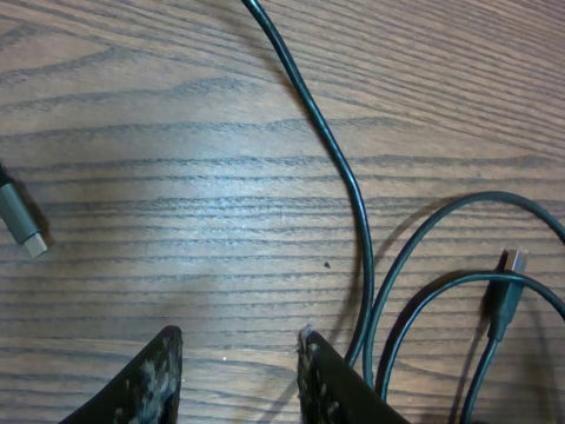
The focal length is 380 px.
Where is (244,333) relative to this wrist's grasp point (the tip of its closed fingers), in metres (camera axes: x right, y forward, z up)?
(-0.007, 0.074, -0.020)

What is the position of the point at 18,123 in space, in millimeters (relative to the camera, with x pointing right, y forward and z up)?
(-103, 138, 35)

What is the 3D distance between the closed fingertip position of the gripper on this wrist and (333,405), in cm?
3.6

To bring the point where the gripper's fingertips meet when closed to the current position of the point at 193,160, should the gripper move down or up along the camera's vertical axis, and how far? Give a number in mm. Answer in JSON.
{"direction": "up", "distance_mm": 56}

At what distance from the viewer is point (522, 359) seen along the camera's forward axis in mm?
226

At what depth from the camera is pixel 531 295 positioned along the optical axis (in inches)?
9.00

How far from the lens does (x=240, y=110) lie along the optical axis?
17.0cm

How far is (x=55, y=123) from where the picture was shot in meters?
0.143

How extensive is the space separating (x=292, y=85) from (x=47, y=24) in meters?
0.105

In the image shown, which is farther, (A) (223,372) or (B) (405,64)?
(B) (405,64)

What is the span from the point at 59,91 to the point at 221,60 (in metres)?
0.069

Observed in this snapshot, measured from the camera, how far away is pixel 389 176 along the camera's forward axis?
197 mm

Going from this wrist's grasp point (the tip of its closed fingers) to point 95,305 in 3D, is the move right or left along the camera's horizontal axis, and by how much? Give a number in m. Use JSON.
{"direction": "left", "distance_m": 0.065}

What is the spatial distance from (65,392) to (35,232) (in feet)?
0.214

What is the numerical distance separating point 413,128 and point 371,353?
114 millimetres

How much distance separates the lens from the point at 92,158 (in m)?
0.148

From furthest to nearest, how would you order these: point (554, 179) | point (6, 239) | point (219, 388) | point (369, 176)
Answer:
point (554, 179)
point (369, 176)
point (219, 388)
point (6, 239)

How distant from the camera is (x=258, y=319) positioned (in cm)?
17.2

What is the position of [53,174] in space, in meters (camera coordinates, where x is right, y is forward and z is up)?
(-0.090, 0.143, 0.015)

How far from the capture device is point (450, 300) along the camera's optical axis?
0.685 ft

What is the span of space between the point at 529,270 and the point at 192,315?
0.190 meters

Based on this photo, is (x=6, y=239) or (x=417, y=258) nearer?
(x=6, y=239)

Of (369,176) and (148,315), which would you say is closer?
(148,315)

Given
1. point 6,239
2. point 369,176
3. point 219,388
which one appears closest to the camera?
point 6,239

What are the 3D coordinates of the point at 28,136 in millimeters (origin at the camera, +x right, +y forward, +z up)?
(-99, 140, 30)

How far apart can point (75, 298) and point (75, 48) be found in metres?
0.100

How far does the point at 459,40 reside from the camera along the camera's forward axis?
0.214m
